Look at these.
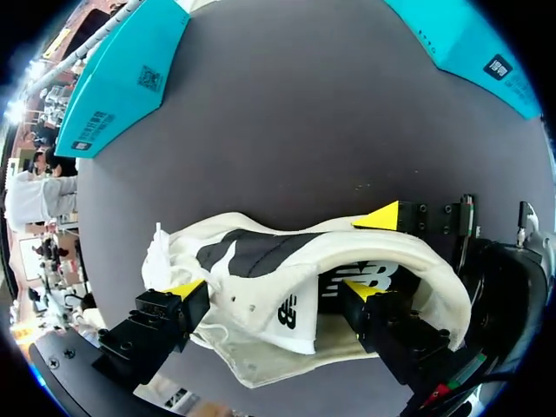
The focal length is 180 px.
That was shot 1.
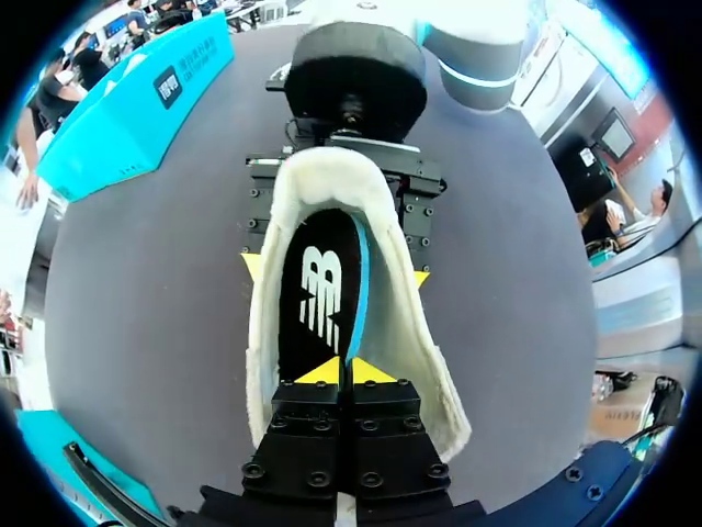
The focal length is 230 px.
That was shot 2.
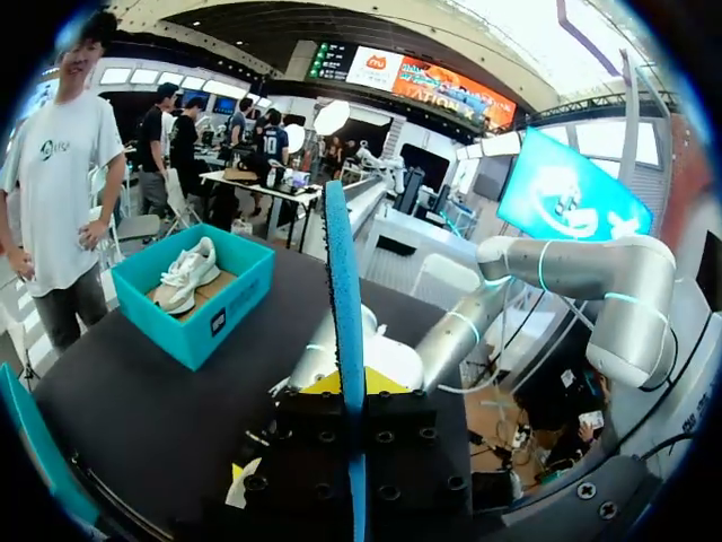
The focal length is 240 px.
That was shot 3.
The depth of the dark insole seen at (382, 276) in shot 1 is 11.6 cm.
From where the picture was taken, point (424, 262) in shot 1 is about 7.3 cm away.
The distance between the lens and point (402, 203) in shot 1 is 10.1 cm.
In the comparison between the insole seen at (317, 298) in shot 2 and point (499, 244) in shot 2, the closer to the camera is the insole seen at (317, 298) in shot 2.
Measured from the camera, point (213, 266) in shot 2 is 17.9 cm away.
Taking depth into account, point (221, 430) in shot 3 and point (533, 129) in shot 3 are 186.1 cm apart.
